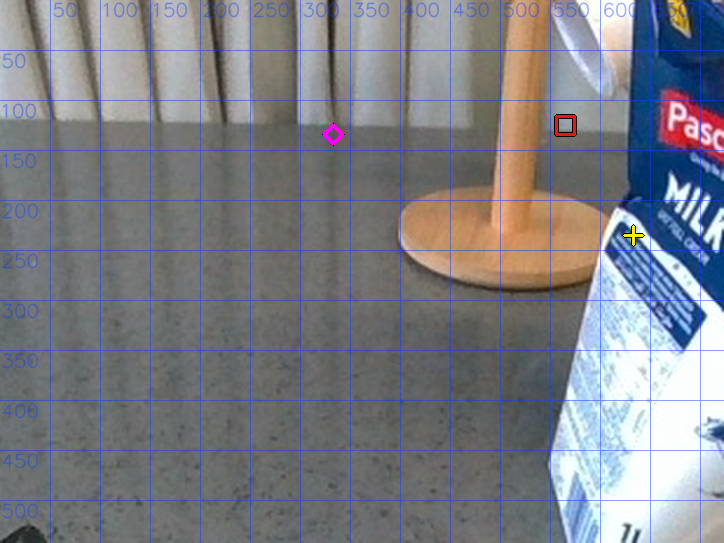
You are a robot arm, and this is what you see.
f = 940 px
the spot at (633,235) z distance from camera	29.4 centimetres
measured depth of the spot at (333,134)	74.6 centimetres
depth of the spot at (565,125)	75.4 centimetres
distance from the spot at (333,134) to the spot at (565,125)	18.4 centimetres
